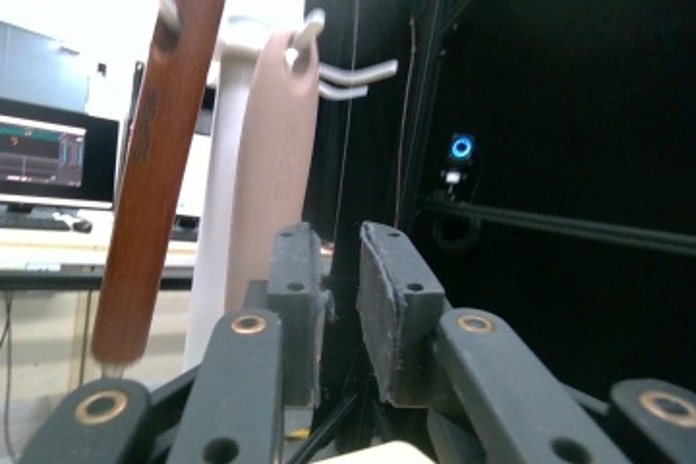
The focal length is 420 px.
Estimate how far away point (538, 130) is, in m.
1.125
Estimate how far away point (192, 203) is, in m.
1.680
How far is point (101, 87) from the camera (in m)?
3.618
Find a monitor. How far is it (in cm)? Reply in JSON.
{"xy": [20, 155], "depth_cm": 138.4}
